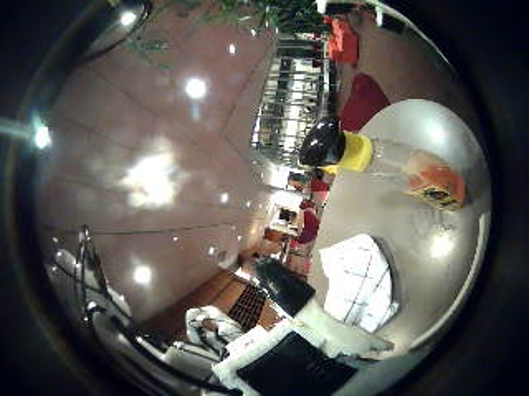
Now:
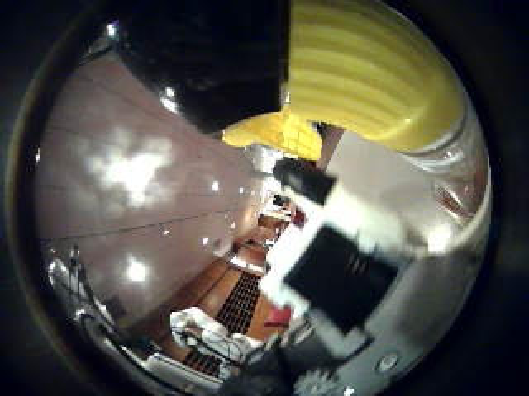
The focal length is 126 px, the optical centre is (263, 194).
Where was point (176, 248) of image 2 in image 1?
[182, 255]
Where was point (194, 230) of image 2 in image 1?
[201, 239]
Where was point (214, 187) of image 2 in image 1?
[223, 198]
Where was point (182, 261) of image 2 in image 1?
[188, 269]
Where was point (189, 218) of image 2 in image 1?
[198, 227]
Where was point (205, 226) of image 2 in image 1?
[212, 237]
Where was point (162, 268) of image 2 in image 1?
[168, 274]
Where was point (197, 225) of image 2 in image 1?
[205, 235]
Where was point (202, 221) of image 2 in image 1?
[210, 232]
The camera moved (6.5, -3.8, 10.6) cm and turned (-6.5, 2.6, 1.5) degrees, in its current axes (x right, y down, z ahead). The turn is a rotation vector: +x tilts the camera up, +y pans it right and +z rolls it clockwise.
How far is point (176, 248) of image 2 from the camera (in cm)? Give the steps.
Match in image 1: (182, 255)
Lens distortion: too large to triangulate
Depth by eye ≈ 243.6 cm
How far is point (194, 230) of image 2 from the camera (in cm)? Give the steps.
Match in image 1: (201, 239)
Lens distortion: too large to triangulate
Depth by eye ≈ 297.6 cm
